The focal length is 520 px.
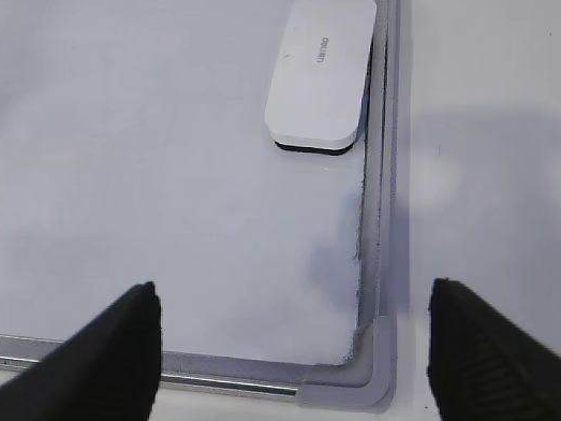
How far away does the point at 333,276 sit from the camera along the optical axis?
306mm

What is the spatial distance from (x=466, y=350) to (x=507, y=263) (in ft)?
0.76

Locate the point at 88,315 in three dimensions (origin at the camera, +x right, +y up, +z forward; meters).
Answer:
(-0.112, -0.061, 0.313)

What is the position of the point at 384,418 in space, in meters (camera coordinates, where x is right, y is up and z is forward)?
(0.054, -0.108, 0.275)

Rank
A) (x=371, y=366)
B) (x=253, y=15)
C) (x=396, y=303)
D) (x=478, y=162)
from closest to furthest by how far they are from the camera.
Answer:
(x=371, y=366) < (x=396, y=303) < (x=478, y=162) < (x=253, y=15)

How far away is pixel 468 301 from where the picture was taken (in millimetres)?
104

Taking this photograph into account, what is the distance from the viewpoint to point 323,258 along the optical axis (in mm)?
313

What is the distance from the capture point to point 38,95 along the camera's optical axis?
1.326ft

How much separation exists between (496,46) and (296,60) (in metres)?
0.16

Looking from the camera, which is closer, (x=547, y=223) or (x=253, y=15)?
(x=547, y=223)

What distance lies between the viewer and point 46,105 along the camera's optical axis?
15.67 inches

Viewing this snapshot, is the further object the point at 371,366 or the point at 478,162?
the point at 478,162

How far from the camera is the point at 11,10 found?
0.46 metres

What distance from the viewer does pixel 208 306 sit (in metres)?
0.31

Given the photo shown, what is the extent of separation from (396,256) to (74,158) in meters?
0.23

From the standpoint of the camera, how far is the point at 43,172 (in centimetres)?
36.7

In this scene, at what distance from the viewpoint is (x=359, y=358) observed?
27.5 centimetres

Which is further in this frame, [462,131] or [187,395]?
[462,131]

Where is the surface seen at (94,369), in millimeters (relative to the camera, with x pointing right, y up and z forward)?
(-30, -26, 87)

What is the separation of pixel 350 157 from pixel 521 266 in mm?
123

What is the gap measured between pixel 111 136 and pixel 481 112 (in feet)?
0.85

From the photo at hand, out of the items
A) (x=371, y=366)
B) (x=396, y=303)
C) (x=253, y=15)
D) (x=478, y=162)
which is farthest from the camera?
(x=253, y=15)

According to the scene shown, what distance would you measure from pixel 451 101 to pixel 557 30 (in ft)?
0.35
